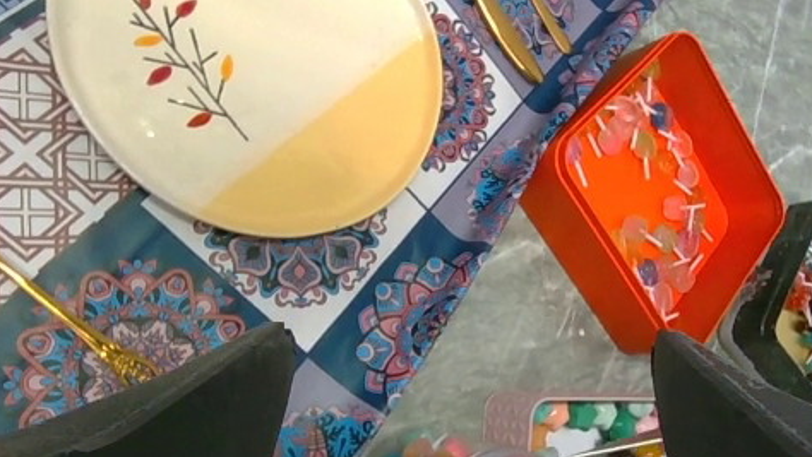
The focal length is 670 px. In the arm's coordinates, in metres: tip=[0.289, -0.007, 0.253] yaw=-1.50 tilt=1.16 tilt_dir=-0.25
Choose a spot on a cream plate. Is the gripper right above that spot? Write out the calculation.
Cream plate: pixel (247, 47)
Going straight down, the gripper lands at: (217, 362)
Gap right in the picture ≈ -0.001 m
Gap up in the picture ≈ 0.168 m
Picture right, in the arm's axes = (cos(yaw), sin(yaw)) = (cos(-1.50), sin(-1.50)) = (0.071, -0.997)
Picture up, in the arm's axes = (-sin(yaw), cos(yaw)) = (0.997, 0.071)
Move = gap right × picture right + gap up × picture up = -0.001 × (0.071, -0.997) + 0.168 × (0.997, 0.071) = (0.167, 0.013) m
New position = tip + move = (0.289, -0.007) + (0.167, 0.013) = (0.456, 0.006) m
Distance to move = √(0.167² + 0.013²) = 0.168 m
Lined up (within 0.02 m)? 0.168 ≥ 0.02, so no
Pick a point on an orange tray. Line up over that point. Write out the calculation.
Orange tray: pixel (578, 201)
Going straight down, the gripper lands at: (217, 362)
Gap right in the picture ≈ 0.199 m
Gap up in the picture ≈ 0.106 m
Picture right, in the arm's axes = (cos(yaw), sin(yaw)) = (cos(-1.50), sin(-1.50)) = (0.071, -0.997)
Picture up, in the arm's axes = (-sin(yaw), cos(yaw)) = (0.997, 0.071)
Move = gap right × picture right + gap up × picture up = 0.199 × (0.071, -0.997) + 0.106 × (0.997, 0.071) = (0.120, -0.191) m
New position = tip + move = (0.289, -0.007) + (0.120, -0.191) = (0.409, -0.198) m
Distance to move = √(0.120² + (-0.191)²) = 0.226 m
Lined up before the move (within 0.02 m)? 0.226 ≥ 0.02, so no
